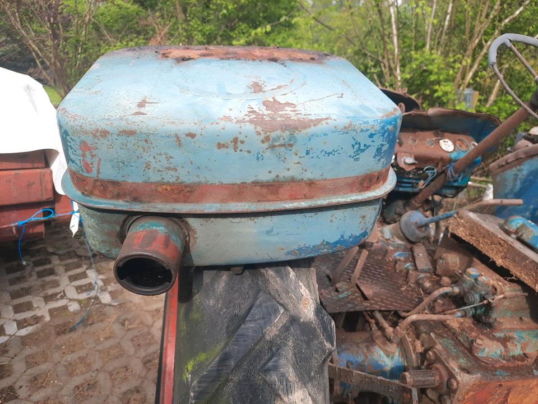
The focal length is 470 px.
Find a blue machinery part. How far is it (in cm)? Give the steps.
Pixel: (228, 150)
Edge pixels: (63, 139), (388, 161)
Span in the image = sqrt((388 - 63)**2 + (161 - 139)**2) = 326 px
Actual span ~ 44.3 cm
Distance = focal length * actual span / span in the image = 470 * 44.3 / 326 = 63.9 cm
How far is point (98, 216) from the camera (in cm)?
64.5
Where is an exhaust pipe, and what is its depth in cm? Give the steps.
Pixel: (150, 256)
Edge pixels: (134, 292), (166, 219)
Span in the image = sqrt((166 - 134)**2 + (292 - 219)**2) = 80 px
Actual span ~ 10.3 cm
Distance = focal length * actual span / span in the image = 470 * 10.3 / 80 = 60.5 cm
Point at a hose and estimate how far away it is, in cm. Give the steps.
Pixel: (422, 318)
Edge pixels: (394, 330), (464, 310)
Span in the image = sqrt((464 - 394)**2 + (330 - 310)**2) = 73 px
Actual span ~ 14.0 cm
Distance = focal length * actual span / span in the image = 470 * 14.0 / 73 = 90.1 cm
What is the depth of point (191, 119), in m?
0.591
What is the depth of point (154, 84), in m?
0.651
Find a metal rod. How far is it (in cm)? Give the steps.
Pixel: (470, 208)
Edge pixels: (416, 223), (522, 199)
Span in the image = sqrt((522 - 416)**2 + (223 - 199)**2) = 109 px
Actual span ~ 24.3 cm
Distance = focal length * actual span / span in the image = 470 * 24.3 / 109 = 104.8 cm
